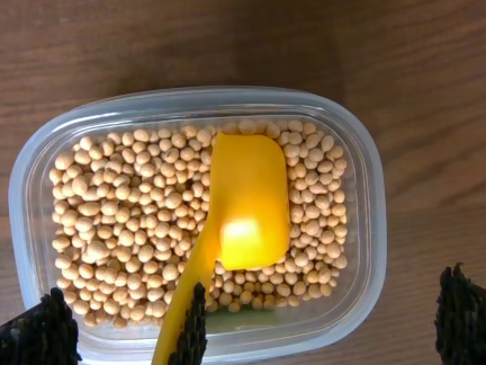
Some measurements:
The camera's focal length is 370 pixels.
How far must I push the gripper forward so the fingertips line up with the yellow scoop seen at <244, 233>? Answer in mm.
Looks like 57 mm.
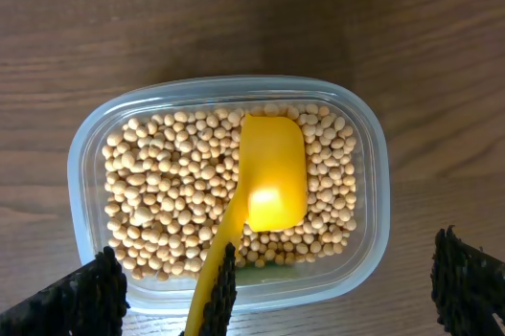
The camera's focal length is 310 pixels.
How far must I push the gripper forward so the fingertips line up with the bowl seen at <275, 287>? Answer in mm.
Looks like 51 mm.
